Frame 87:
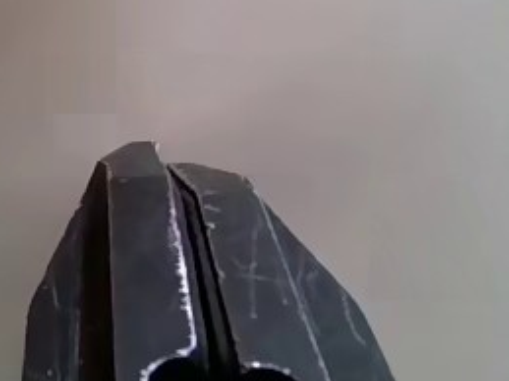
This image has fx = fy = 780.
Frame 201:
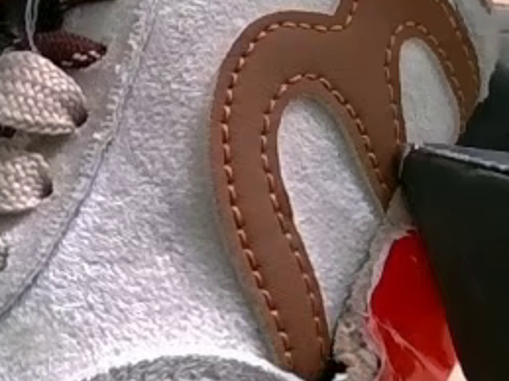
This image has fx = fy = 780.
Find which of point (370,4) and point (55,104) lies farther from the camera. point (370,4)
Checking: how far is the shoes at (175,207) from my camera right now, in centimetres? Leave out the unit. 9.6
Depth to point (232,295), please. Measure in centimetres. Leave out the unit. 9.6
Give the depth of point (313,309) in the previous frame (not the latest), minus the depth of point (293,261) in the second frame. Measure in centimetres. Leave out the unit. -3.0
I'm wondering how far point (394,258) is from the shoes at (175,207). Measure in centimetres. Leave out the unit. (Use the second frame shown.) 3.1
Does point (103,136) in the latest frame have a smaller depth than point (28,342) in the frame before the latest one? No.
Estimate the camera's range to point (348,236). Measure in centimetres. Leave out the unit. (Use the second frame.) 10.7
